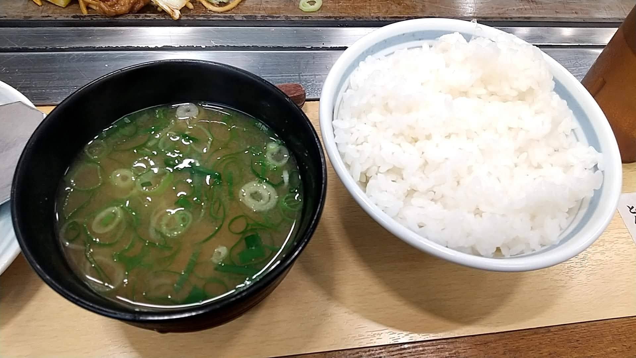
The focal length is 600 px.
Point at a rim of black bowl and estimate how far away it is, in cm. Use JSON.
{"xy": [189, 309], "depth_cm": 19.8}
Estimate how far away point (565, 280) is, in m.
0.28
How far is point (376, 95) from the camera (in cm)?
26.8
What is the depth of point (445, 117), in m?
0.26
